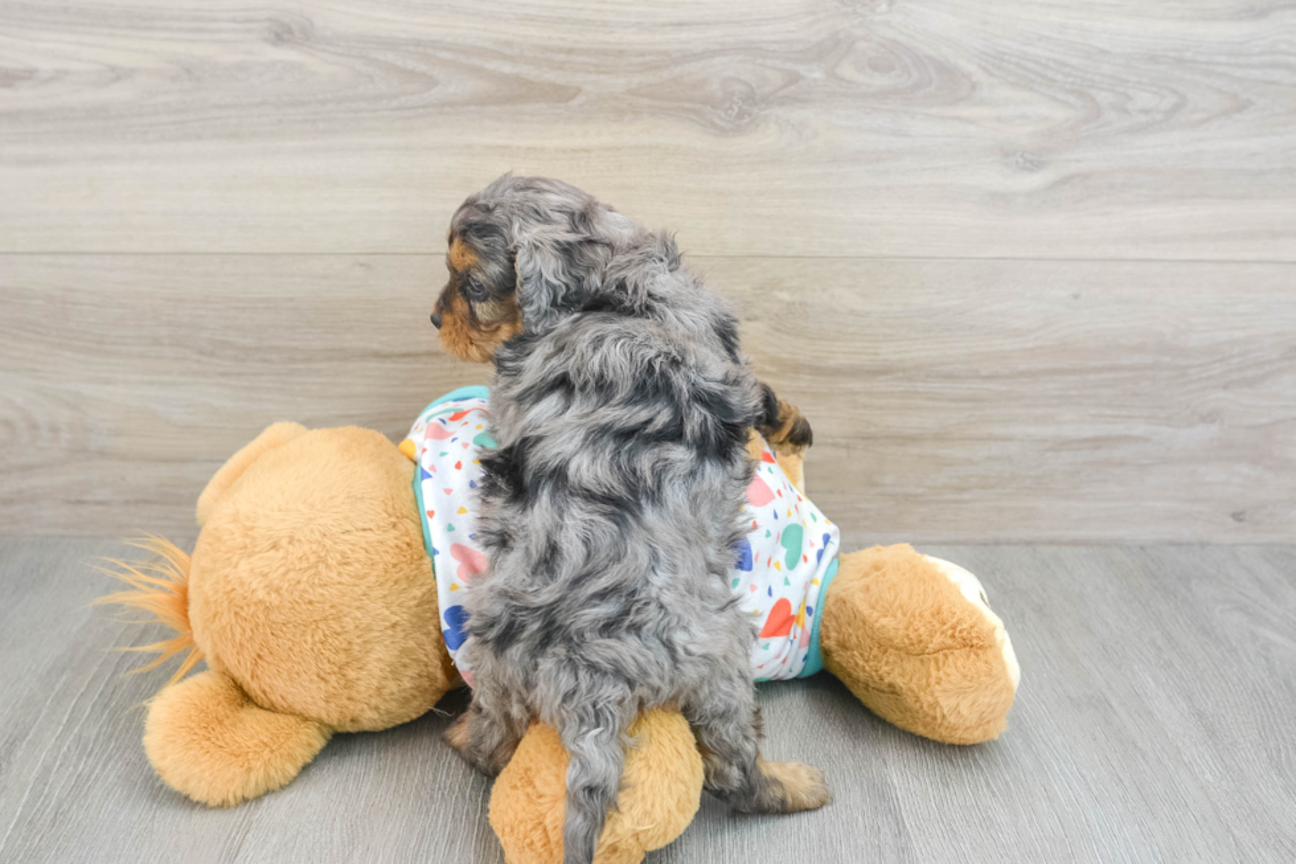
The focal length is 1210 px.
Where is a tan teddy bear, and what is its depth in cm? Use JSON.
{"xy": [381, 648], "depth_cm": 64.3}
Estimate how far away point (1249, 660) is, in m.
0.76
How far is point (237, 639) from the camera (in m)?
0.64
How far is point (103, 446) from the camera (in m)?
0.85
